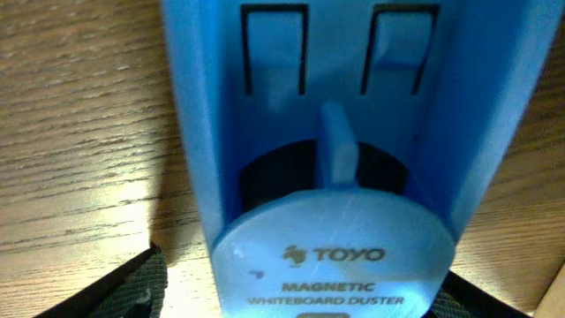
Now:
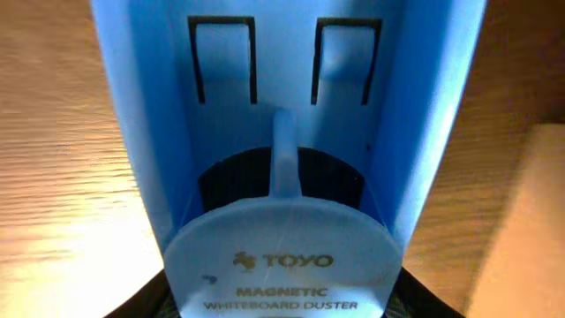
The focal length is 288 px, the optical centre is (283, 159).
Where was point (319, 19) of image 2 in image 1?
moved
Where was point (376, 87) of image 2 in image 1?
moved
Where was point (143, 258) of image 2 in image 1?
[125, 239]
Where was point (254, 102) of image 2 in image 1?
moved
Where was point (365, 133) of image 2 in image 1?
moved
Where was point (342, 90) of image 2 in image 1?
moved
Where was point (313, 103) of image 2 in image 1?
moved
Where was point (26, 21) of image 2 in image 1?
out of view
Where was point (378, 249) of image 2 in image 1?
moved
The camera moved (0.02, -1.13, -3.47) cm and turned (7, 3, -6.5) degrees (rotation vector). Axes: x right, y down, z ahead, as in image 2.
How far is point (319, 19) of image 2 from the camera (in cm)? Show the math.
Match in image 1: it moved, so can't triangulate
Estimated depth ≈ 6.3 cm
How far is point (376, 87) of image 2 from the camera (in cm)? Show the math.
Match in image 1: it moved, so can't triangulate
Estimated depth ≈ 6.7 cm
